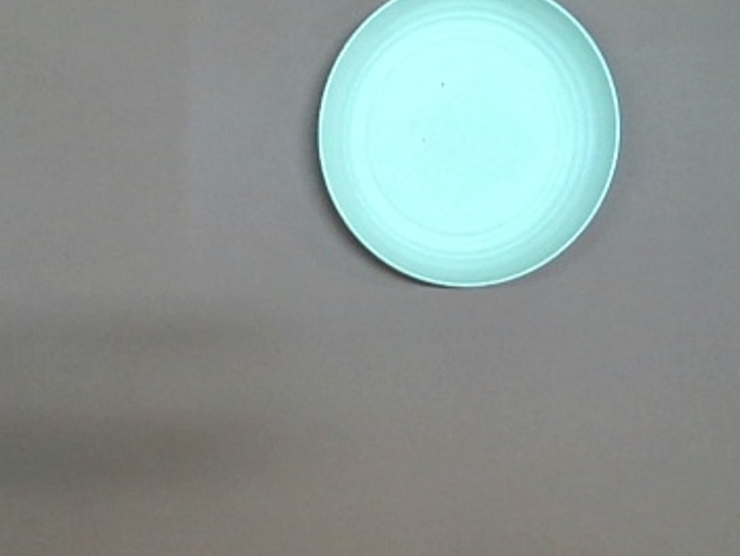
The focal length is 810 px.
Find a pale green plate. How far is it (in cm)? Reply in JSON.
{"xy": [469, 110], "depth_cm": 61.2}
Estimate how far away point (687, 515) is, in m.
0.664
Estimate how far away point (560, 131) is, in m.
0.615
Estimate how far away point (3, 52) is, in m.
0.596
